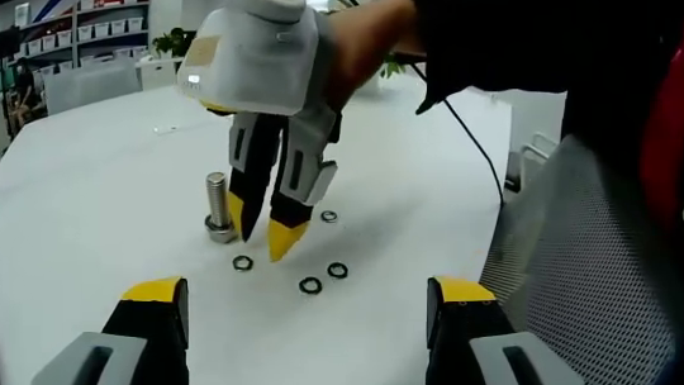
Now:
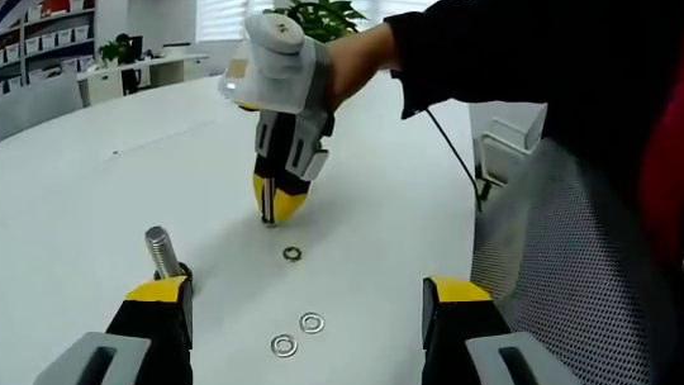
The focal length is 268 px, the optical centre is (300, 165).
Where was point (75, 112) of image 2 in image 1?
[131, 95]
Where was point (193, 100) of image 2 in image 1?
hidden
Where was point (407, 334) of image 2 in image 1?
[416, 300]
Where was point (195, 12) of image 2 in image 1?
hidden
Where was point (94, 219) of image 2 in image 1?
[150, 181]
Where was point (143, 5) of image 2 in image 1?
[198, 1]
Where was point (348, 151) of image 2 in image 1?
[388, 146]
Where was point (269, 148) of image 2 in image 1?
moved
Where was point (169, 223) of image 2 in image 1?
hidden
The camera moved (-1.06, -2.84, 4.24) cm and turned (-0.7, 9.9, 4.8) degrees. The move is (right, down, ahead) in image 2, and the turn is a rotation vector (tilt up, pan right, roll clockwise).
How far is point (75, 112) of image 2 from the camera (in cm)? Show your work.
Same point in image 1: (131, 95)
Lens distortion: too large to triangulate
Depth by eye ≈ 71.4 cm
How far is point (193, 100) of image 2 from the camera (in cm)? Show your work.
Same point in image 1: hidden, so can't triangulate
Depth by eye ≈ 79.4 cm
